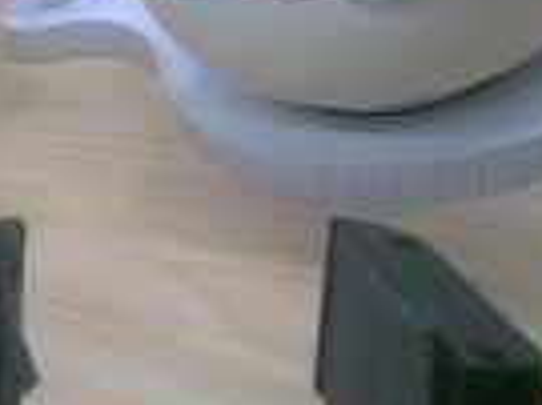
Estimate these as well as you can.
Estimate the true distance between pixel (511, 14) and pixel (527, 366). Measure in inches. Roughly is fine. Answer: approximately 5 in
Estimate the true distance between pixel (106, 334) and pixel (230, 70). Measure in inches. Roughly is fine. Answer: approximately 3 in
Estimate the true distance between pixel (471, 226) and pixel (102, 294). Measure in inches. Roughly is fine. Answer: approximately 4 in
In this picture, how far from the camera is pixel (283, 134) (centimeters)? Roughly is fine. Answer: approximately 25 cm
